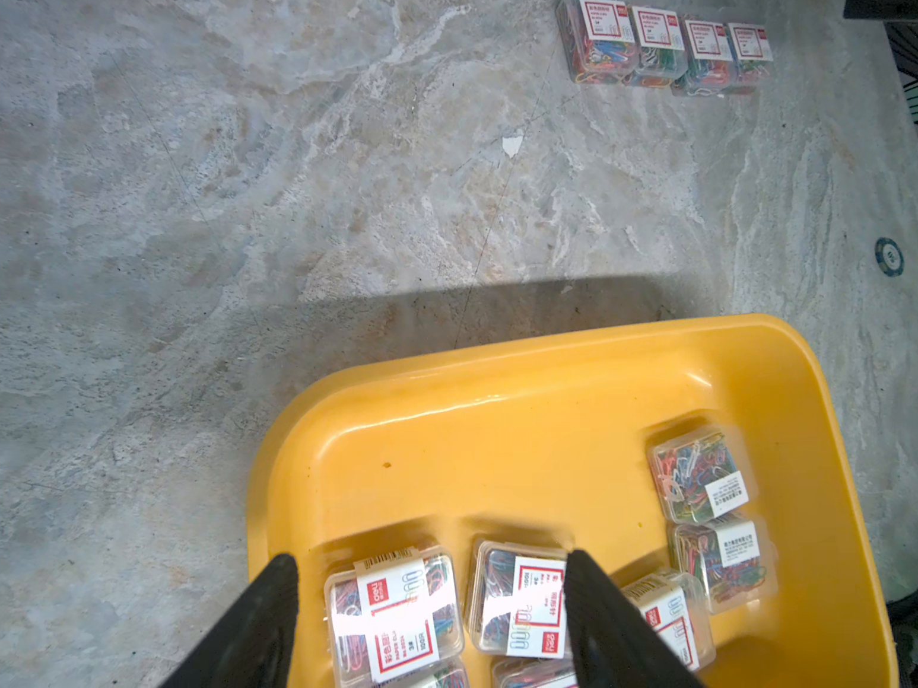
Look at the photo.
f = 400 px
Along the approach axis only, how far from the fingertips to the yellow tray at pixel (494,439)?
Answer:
13.7 centimeters from the fingertips.
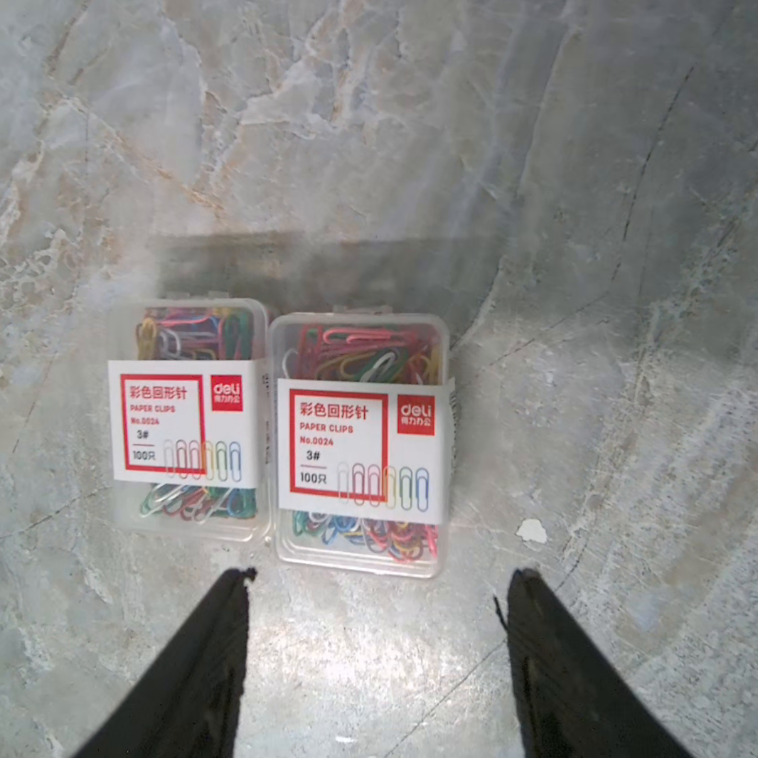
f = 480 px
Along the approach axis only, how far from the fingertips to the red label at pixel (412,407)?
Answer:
4.4 centimeters from the fingertips.
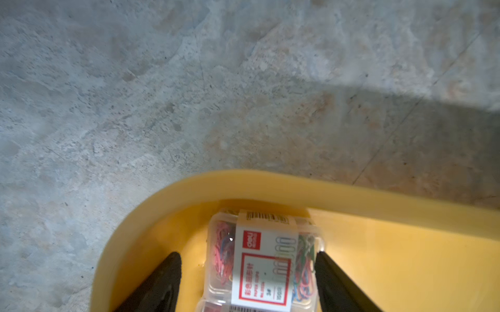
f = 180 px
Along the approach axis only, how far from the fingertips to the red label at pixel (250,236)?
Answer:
0.8 centimeters from the fingertips.
